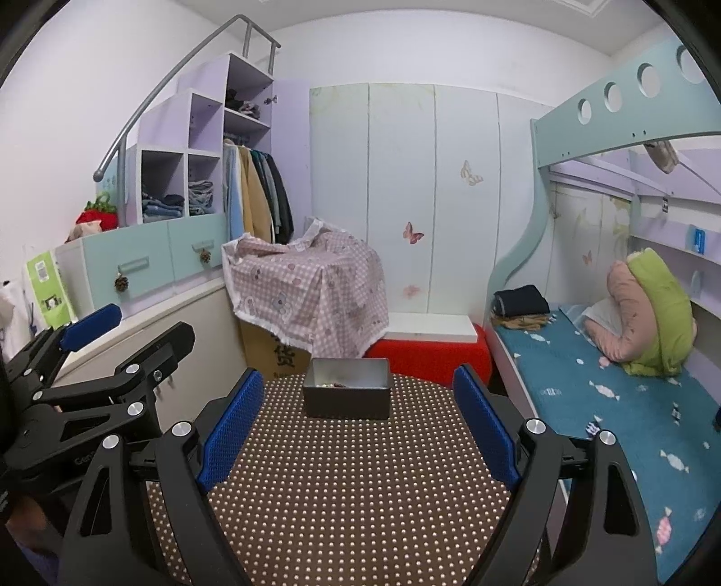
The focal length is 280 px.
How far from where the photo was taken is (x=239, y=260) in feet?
3.675

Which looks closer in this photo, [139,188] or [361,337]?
[139,188]

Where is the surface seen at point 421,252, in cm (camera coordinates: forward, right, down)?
(164.0, 39.9, -28.9)

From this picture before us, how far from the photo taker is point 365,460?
354mm

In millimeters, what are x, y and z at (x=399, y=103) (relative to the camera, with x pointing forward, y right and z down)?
(1364, 270, -1190)

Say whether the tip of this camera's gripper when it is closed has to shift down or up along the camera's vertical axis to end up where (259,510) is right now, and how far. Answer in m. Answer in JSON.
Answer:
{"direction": "down", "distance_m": 0.228}

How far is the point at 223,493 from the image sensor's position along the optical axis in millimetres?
278

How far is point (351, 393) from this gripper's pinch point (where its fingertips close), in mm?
314

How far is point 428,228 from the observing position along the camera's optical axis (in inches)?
62.41

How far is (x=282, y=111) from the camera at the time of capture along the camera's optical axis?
141.5 centimetres

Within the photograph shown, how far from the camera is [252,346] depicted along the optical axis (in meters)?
1.205

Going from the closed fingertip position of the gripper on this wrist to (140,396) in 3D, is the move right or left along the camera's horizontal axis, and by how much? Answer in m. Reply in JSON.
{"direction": "left", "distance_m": 0.086}

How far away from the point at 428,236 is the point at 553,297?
0.950 m

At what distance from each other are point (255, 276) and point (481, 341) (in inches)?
47.51

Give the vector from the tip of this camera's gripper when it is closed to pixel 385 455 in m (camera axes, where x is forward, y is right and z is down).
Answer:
(0.234, 0.043, 0.191)

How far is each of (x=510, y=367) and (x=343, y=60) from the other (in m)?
2.034

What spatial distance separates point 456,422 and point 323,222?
4.516 ft

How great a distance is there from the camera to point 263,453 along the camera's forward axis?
360mm

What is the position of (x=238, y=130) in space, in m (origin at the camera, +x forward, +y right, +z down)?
(1.354, -0.709, -1.030)

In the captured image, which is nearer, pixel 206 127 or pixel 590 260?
pixel 206 127

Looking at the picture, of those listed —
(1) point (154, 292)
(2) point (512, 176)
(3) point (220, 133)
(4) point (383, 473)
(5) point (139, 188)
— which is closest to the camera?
(4) point (383, 473)

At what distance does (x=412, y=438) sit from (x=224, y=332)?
95.7cm

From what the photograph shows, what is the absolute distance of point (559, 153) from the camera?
971 millimetres

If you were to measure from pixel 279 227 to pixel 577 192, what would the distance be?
1.892m

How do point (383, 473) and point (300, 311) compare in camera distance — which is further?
point (300, 311)

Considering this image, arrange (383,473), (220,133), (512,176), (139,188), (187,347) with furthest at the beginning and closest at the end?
1. (512,176)
2. (220,133)
3. (139,188)
4. (383,473)
5. (187,347)

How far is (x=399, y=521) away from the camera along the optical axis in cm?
25.2
